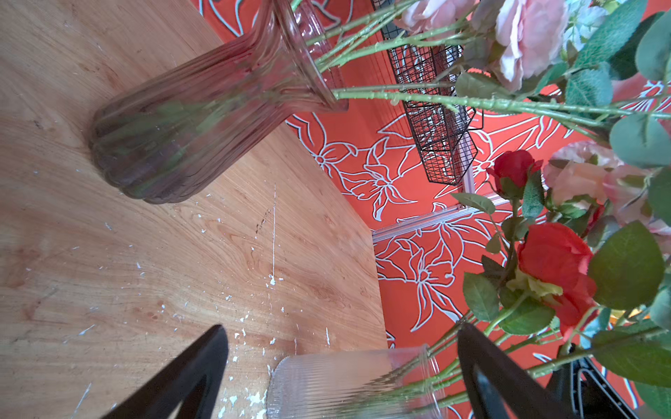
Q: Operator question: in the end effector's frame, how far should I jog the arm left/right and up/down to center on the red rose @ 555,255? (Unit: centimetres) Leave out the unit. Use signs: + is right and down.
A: [20.6, 5.5]
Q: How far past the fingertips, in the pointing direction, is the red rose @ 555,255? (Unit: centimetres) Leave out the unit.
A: 11.4
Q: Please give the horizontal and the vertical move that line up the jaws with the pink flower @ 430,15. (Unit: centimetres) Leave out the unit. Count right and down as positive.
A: [7.7, -13.0]
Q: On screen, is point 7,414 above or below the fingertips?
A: Below
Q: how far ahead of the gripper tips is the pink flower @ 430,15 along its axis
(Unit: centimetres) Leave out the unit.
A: 17.9
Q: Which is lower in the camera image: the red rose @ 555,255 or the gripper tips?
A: The gripper tips
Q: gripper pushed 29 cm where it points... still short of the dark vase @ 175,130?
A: No
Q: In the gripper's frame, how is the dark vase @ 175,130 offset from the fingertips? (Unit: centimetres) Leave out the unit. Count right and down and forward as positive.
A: [-12.9, -5.2, 13.1]
